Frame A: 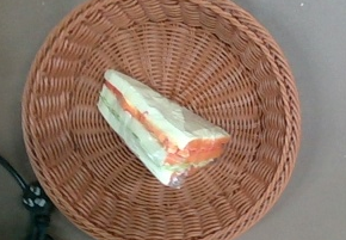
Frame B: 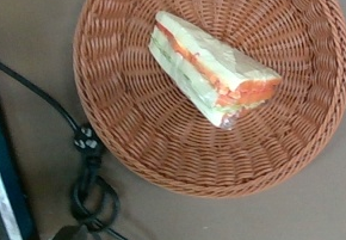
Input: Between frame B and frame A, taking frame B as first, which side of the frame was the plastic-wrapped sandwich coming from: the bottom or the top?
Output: The top
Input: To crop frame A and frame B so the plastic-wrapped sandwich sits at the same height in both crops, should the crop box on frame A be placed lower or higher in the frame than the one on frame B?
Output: Lower
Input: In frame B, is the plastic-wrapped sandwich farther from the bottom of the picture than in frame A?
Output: Yes
